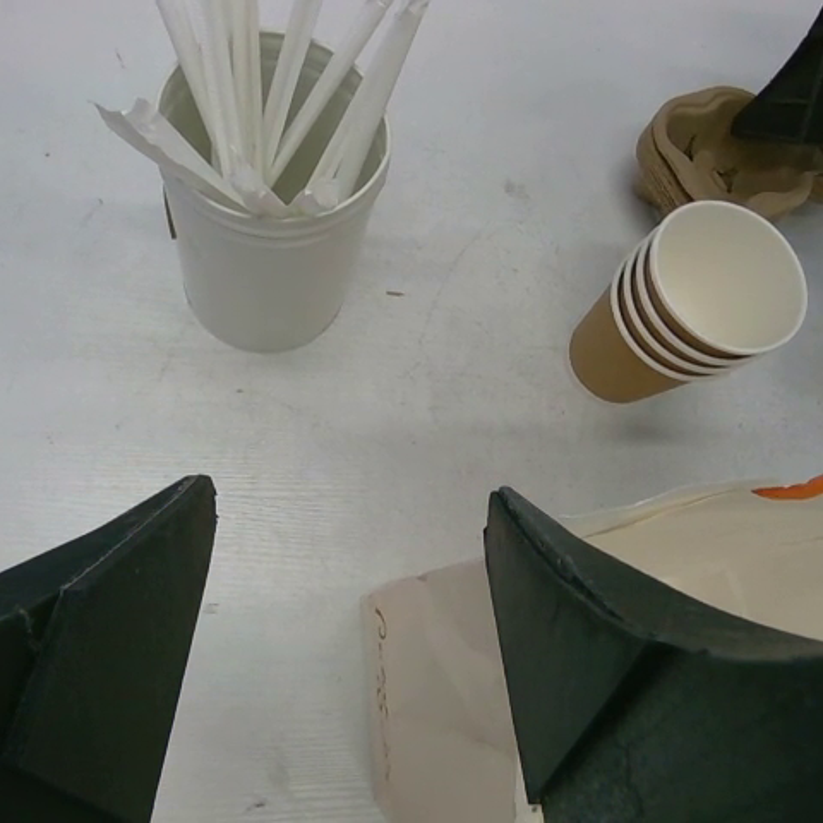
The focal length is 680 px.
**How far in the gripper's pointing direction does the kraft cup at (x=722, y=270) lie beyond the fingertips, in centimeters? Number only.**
21.7

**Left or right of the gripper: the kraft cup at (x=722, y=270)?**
right

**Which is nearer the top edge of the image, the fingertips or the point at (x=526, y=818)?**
the fingertips

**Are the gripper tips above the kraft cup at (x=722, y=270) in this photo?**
no

